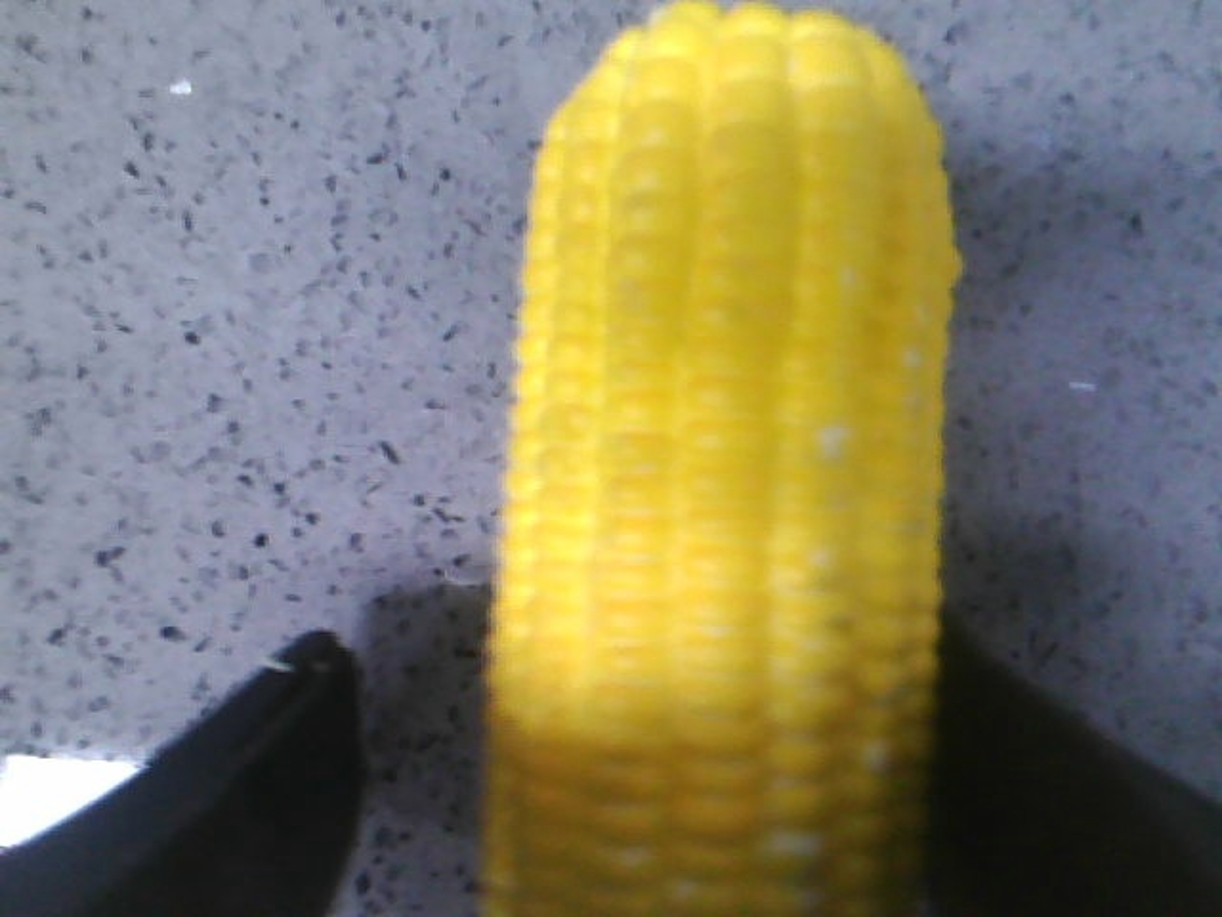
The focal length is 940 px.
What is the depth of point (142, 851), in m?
0.070
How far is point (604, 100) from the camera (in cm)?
10.1
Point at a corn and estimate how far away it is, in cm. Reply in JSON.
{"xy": [726, 497], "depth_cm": 8.9}
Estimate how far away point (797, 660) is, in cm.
8.9
